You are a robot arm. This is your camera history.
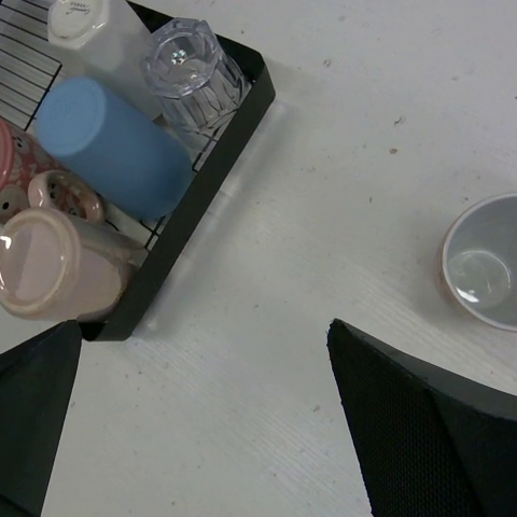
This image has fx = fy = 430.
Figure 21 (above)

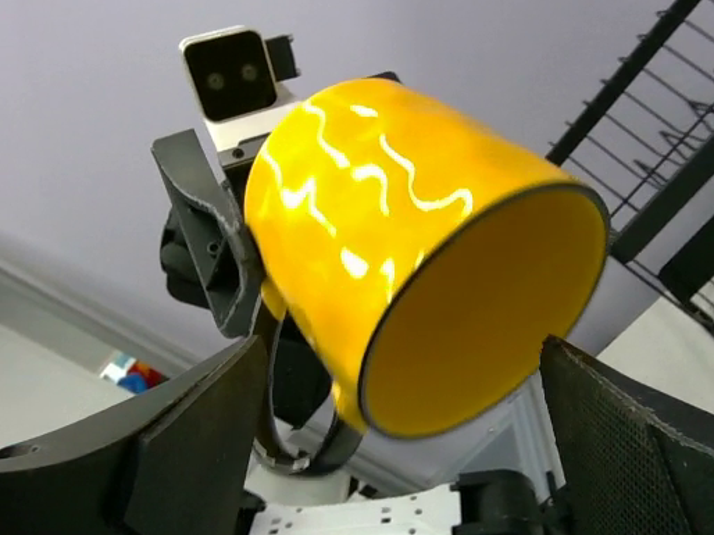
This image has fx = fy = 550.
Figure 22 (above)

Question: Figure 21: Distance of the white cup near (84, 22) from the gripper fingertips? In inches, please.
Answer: 11.2 inches

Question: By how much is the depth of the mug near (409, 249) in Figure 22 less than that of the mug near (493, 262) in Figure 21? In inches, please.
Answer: 7.9 inches

